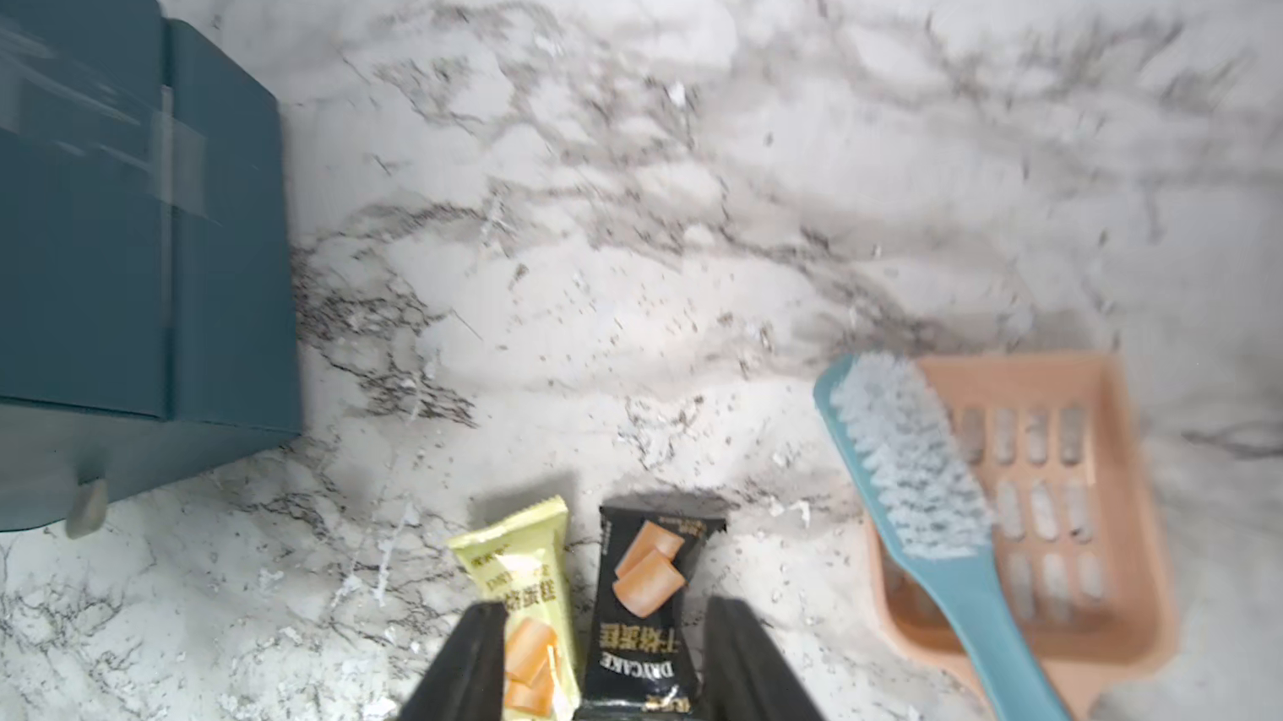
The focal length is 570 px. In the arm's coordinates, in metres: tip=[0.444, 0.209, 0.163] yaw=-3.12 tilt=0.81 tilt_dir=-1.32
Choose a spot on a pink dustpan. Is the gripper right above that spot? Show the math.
Pink dustpan: at (1041, 499)
Going straight down, the gripper lands at: (672, 575)
Gap right in the picture ~ 0.135 m
Gap up in the picture ~ 0.026 m
Picture right, in the arm's axes = (cos(yaw), sin(yaw)) = (cos(-3.12), sin(-3.12)) = (-1.000, -0.022)
Picture up, in the arm's axes = (-sin(yaw), cos(yaw)) = (0.022, -1.000)
Move = gap right * picture right + gap up * picture up = 0.135 * (-1.000, -0.022) + 0.026 * (0.022, -1.000) = (-0.134, -0.029) m
Target = tip + move = (0.444, 0.209) + (-0.134, -0.029) = (0.310, 0.180) m
Distance to move = sqrt((-0.134)**2 + (-0.029)**2) = 0.137 m
Lined up (within 0.02 m)? 0.137 >= 0.02, so no
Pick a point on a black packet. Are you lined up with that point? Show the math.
Black packet: at (644, 602)
Going straight down, the gripper lands at: (672, 575)
Gap right in the picture ~ -0.011 m
Gap up in the picture ~ -0.009 m
Picture right, in the arm's axes = (cos(yaw), sin(yaw)) = (cos(-3.12), sin(-3.12)) = (-1.000, -0.022)
Picture up, in the arm's axes = (-sin(yaw), cos(yaw)) = (0.022, -1.000)
Move = gap right * picture right + gap up * picture up = -0.011 * (-1.000, -0.022) + (-0.009) * (0.022, -1.000) = (0.011, 0.009) m
Target = tip + move = (0.444, 0.209) + (0.011, 0.009) = (0.455, 0.218) m
Distance to move = sqrt(0.011**2 + 0.009**2) = 0.014 m
Lined up (within 0.02 m)? 0.014 < 0.02, so yes
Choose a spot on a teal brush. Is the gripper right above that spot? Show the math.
Teal brush: at (906, 463)
Going straight down, the gripper lands at: (672, 575)
Gap right in the picture ~ 0.081 m
Gap up in the picture ~ 0.036 m
Picture right, in the arm's axes = (cos(yaw), sin(yaw)) = (cos(-3.12), sin(-3.12)) = (-1.000, -0.022)
Picture up, in the arm's axes = (-sin(yaw), cos(yaw)) = (0.022, -1.000)
Move = gap right * picture right + gap up * picture up = 0.081 * (-1.000, -0.022) + 0.036 * (0.022, -1.000) = (-0.080, -0.038) m
Target = tip + move = (0.444, 0.209) + (-0.080, -0.038) = (0.364, 0.171) m
Distance to move = sqrt((-0.080)**2 + (-0.038)**2) = 0.089 m
Lined up (within 0.02 m)? 0.089 >= 0.02, so no
